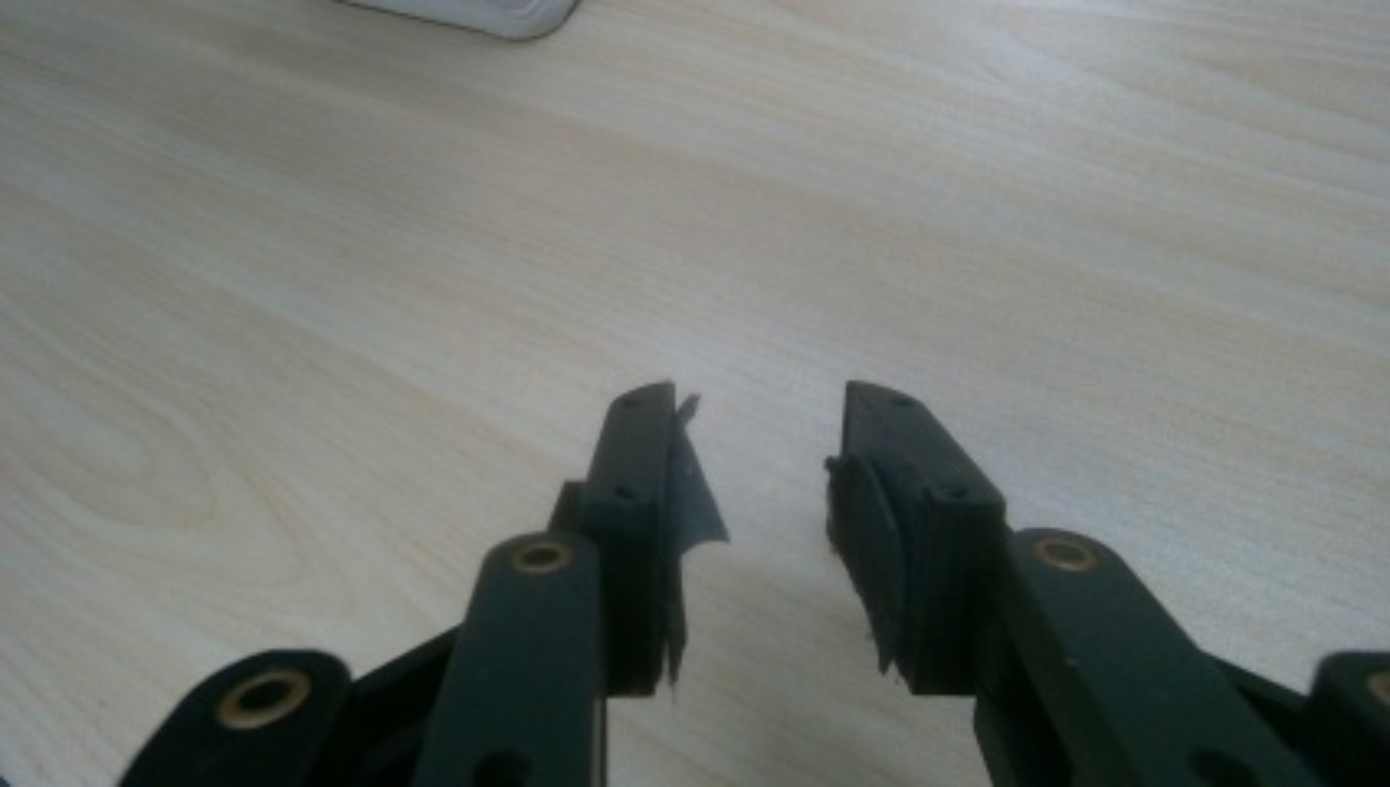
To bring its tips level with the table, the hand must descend 0.030 metres.
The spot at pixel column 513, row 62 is 0.000 metres above the table.
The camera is 0.136 metres above the table.
